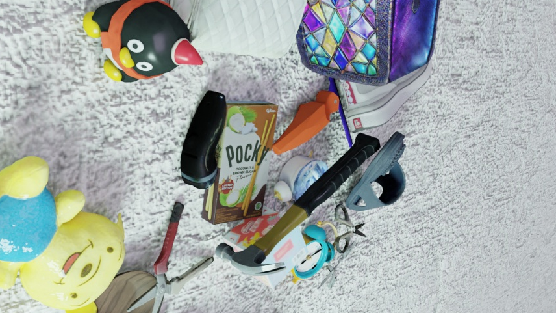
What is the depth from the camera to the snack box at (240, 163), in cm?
93.2
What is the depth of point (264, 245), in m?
0.957
